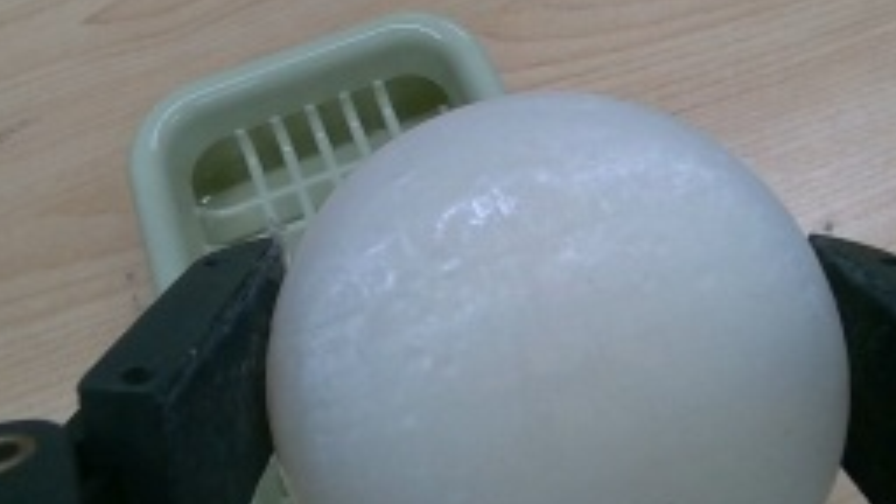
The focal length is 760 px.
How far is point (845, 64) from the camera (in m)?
0.208
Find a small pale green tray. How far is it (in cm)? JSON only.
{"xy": [253, 141], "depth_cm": 18.3}
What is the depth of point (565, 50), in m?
0.211
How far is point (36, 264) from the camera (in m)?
0.194
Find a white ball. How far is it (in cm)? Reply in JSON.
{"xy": [558, 369], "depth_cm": 7.3}
